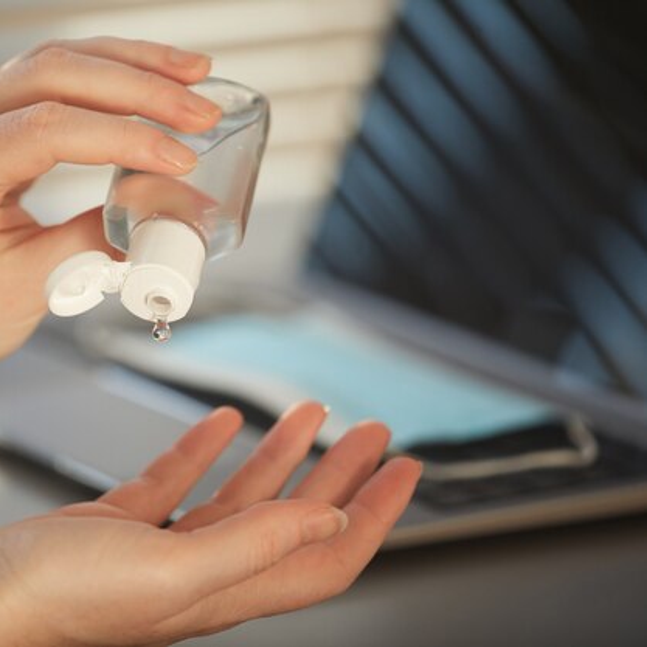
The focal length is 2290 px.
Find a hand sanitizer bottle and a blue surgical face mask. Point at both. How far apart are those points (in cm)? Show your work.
Hand sanitizer bottle: pixel (174, 217), depth ≈ 69.4 cm
Blue surgical face mask: pixel (339, 377), depth ≈ 92.4 cm
Gap across the image ≈ 8.7 cm
Depth gap = 92.4 - 69.4 = 23.0 cm
Distance = √(gap across the image² + depth gap²) = √(8.7² + 23.0²) = 24.6 cm
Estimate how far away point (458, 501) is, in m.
0.786
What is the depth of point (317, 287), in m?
1.112
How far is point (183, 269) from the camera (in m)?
0.663
